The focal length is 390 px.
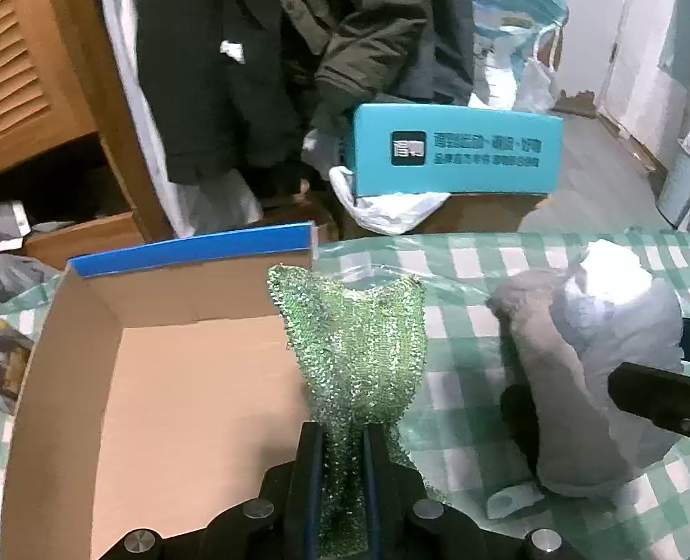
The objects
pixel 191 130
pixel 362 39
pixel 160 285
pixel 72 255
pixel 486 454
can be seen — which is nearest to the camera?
pixel 486 454

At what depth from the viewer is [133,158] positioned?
2.161ft

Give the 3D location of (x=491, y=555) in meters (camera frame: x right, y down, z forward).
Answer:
(0.031, 0.055, 0.061)

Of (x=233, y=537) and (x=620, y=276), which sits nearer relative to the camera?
(x=233, y=537)

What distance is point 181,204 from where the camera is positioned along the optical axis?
0.675 m

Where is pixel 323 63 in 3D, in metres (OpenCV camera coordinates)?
(-0.029, -0.314, 0.495)

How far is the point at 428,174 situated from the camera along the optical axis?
53.4cm

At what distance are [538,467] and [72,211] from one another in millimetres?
1127

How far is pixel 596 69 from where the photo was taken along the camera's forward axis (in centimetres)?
132.9

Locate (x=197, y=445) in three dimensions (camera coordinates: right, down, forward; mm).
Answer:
(-122, 133, 281)

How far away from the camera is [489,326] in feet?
1.157

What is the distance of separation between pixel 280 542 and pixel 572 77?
197.3 cm

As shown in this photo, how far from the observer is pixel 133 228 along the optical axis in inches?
28.73

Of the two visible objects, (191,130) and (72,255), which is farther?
(72,255)

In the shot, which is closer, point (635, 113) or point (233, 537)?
point (233, 537)

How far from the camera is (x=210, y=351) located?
0.338 metres

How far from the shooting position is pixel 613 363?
0.116 meters

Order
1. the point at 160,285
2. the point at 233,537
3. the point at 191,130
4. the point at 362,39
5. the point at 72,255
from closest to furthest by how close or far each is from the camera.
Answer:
1. the point at 233,537
2. the point at 160,285
3. the point at 362,39
4. the point at 191,130
5. the point at 72,255

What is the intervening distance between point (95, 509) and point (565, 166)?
1.526 m

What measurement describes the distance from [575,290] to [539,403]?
0.160 meters

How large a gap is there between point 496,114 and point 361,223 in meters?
0.262

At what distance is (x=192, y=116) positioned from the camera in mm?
486

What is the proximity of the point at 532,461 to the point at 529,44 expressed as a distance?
0.547 m
